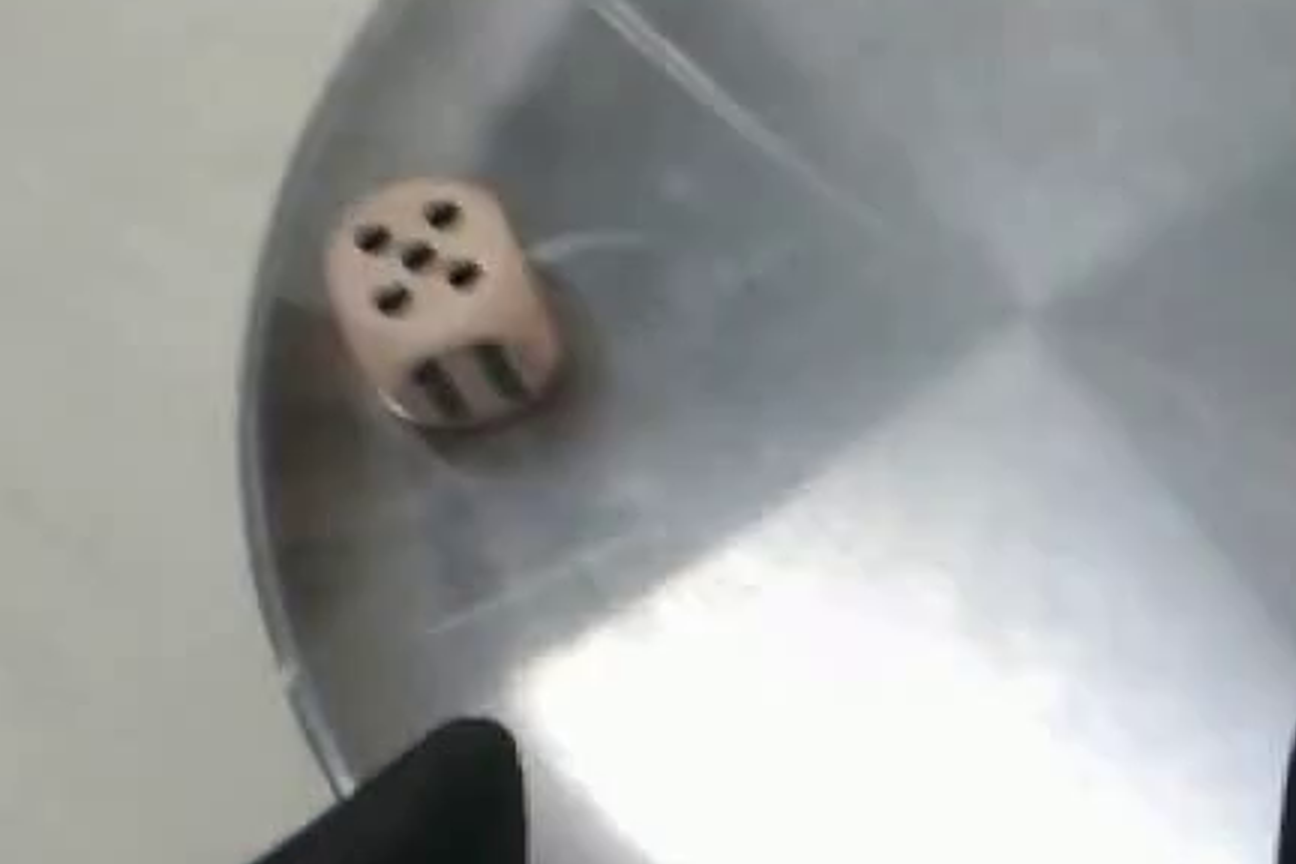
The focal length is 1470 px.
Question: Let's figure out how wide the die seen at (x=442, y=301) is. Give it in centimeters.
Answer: 3.2 cm.

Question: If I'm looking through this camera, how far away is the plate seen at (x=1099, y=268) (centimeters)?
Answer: 24.7 cm.

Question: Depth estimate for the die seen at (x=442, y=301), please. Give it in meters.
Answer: 0.232 m.

